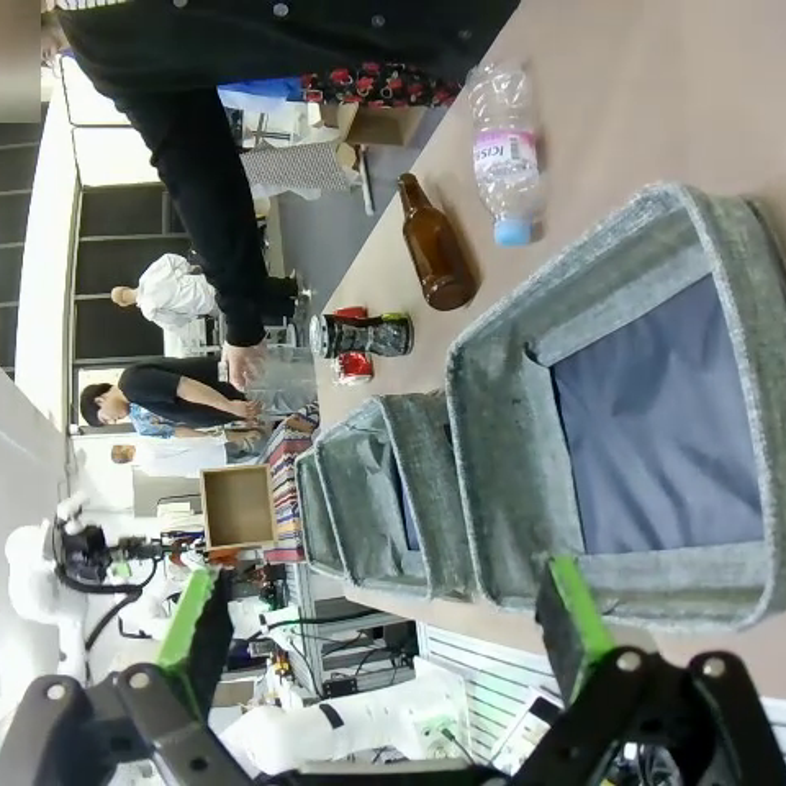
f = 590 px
Compute the depth of the dark can at 383,334 in camera coordinates. I need it in millimetres.
766 mm
Check whether the width of the brown bottle is under 20 mm. Write 1 for yes and 0 for no.
0
how far between the dark can at 383,334 and the brown bottle at 439,261
I need it in millimetres.
184 mm
Work out how far the brown bottle is from the camera's viewpoint. I need it in millimetres.
601 mm
